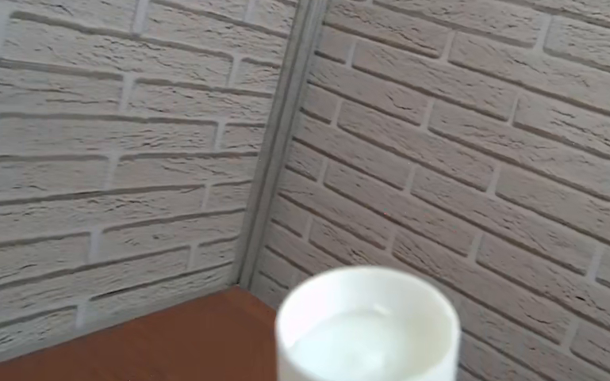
**Question:** What's the spatial distance between point (300, 50) and point (565, 35), in centimetres? Leave out the unit.
**Answer:** 39.8

**Question:** which of point (322, 198) and point (565, 35) does the camera see from farther away
**Answer:** point (322, 198)

**Question:** Checking: how far is point (504, 26) from my camera right now, in centimetres? Leave out the unit.
**Answer:** 66.3

